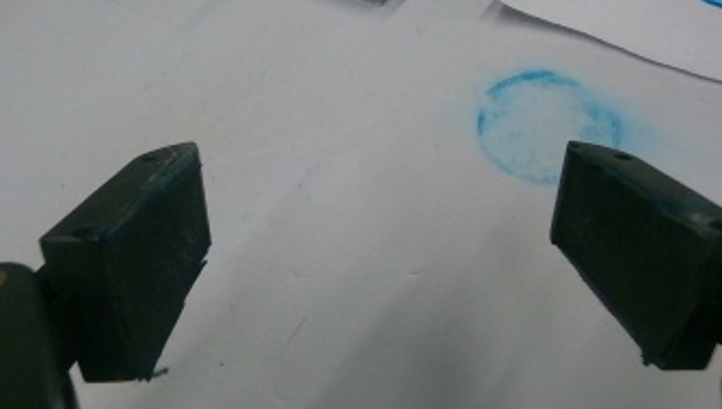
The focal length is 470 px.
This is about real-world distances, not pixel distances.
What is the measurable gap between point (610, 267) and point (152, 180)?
85 mm

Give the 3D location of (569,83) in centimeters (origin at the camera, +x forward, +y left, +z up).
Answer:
(16.6, -7.4, 4.3)

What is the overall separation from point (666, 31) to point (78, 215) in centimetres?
19.4

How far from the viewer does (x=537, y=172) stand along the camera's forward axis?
149mm

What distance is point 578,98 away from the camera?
0.16m

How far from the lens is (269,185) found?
165mm

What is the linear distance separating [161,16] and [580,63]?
0.20m

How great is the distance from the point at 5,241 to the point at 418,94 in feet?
0.54

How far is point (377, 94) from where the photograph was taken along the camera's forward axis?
18.0 centimetres

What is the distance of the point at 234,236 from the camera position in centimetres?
15.6

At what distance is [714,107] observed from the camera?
0.15 m

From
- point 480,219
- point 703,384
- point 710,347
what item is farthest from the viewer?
point 480,219

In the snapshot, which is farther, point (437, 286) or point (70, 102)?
point (70, 102)

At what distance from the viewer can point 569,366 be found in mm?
117

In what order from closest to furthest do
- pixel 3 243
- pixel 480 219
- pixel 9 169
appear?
pixel 480 219
pixel 3 243
pixel 9 169

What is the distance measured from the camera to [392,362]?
4.93 inches

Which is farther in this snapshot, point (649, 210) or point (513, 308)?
point (513, 308)

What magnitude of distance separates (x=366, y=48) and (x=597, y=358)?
0.462 feet

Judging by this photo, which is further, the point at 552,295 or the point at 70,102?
the point at 70,102

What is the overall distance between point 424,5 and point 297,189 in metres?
0.10

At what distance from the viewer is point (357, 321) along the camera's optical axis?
0.436 ft

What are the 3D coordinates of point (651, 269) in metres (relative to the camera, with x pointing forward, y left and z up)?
(0.076, -0.047, -0.010)

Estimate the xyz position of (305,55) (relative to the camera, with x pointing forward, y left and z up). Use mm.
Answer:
(200, 24, 64)
